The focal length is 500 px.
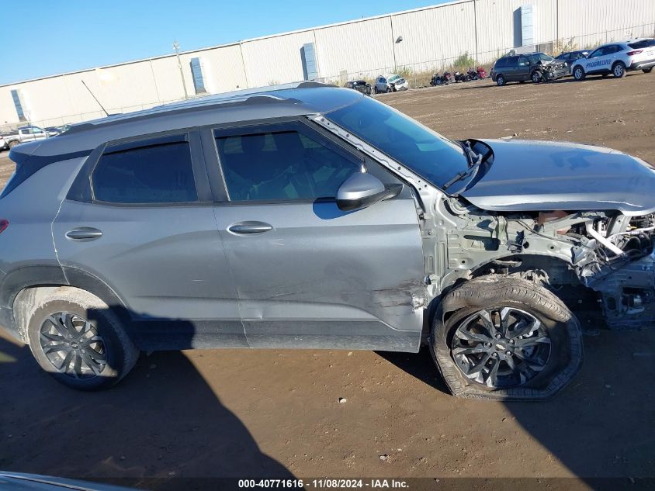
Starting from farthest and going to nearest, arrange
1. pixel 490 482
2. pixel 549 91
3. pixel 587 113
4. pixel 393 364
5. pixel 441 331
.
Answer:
pixel 549 91 > pixel 587 113 > pixel 393 364 > pixel 441 331 > pixel 490 482

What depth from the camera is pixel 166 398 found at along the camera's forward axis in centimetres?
378

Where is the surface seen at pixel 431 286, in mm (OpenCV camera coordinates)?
(646, 256, 3135)

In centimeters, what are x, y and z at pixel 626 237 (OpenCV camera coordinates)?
(185, -5, 311)

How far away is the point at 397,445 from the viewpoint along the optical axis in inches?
119

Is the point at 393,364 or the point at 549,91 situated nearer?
the point at 393,364

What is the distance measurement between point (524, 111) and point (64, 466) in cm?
1549

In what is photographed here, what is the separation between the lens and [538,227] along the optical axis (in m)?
2.97

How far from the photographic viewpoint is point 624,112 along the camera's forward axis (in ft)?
41.3

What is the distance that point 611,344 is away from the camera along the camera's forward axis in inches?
144

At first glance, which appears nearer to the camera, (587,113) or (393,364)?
(393,364)

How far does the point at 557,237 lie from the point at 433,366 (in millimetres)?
1337

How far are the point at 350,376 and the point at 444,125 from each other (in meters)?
12.7

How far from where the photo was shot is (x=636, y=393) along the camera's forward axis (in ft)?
10.3

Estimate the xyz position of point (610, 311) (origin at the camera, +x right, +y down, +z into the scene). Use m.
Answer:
(1.73, 0.40, 3.08)

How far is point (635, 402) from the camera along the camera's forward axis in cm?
308

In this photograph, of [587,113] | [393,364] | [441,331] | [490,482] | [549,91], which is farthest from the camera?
[549,91]

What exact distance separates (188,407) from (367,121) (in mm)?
2434

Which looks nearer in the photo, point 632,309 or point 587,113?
point 632,309

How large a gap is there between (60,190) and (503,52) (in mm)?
53822

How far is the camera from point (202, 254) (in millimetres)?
3298

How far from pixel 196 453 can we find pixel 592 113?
13.5m

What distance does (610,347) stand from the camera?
364 centimetres
